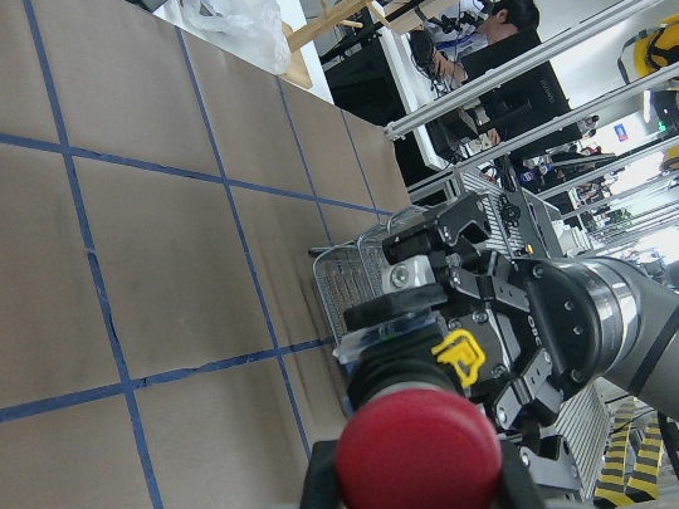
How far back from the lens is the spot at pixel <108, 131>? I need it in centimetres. 64.1 cm
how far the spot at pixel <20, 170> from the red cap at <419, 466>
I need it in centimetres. 51.8 cm
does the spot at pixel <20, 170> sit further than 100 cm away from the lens no
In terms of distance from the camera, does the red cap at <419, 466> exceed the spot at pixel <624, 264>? no
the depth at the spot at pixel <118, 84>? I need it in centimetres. 68.0 cm
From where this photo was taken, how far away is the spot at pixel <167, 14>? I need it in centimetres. 88.5 cm
